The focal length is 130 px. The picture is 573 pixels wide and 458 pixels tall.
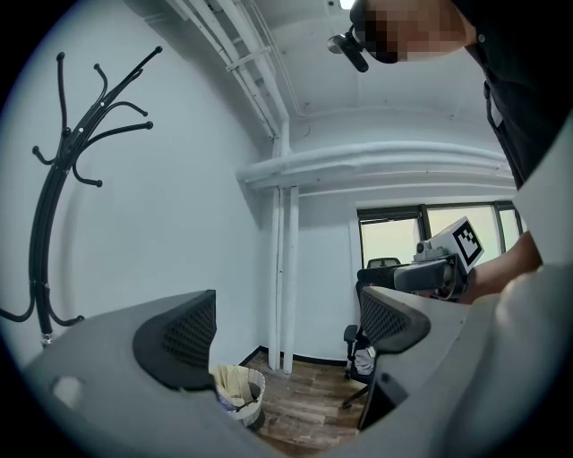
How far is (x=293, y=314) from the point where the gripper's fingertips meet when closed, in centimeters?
129.5

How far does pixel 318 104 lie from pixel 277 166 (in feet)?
5.025

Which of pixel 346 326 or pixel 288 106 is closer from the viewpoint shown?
pixel 346 326

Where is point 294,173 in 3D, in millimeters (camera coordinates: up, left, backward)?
(507, -59, -1290)

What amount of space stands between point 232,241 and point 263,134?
5.622 feet

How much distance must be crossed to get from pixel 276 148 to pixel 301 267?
4.676 ft

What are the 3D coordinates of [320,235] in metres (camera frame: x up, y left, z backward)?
(-0.116, -0.346, -1.442)

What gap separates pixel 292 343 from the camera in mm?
1069

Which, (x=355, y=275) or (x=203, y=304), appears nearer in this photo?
(x=203, y=304)

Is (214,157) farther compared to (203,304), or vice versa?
(214,157)

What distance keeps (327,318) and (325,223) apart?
1.017m

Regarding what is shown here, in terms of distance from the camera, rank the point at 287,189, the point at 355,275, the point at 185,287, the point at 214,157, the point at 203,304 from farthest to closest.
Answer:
the point at 287,189 > the point at 355,275 > the point at 214,157 > the point at 185,287 > the point at 203,304

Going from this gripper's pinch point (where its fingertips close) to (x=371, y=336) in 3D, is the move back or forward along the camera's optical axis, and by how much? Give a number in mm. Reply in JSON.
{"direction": "back", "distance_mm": 47}

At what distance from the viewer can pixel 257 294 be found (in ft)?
4.888

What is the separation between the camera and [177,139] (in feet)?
2.282

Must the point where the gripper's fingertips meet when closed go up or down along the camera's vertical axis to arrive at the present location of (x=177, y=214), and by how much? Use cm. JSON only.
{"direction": "up", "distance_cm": 12.4}

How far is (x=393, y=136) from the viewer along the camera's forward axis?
133.5 centimetres

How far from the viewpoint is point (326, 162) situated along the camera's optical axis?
3.571 feet

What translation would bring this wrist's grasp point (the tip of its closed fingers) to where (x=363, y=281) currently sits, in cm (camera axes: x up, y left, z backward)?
(-5.5, -13.5, -11.9)

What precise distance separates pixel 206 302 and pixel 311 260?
4.617 feet

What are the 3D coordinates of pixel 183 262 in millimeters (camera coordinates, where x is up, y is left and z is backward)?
(-247, 688, -741)

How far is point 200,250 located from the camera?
882 millimetres

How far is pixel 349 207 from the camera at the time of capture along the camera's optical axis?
142.0 centimetres

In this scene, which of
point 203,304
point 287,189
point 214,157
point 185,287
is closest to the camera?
point 203,304

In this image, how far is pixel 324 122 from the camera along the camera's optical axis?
167.9 cm

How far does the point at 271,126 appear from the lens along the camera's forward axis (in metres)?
1.452

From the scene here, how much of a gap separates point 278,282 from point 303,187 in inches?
43.91
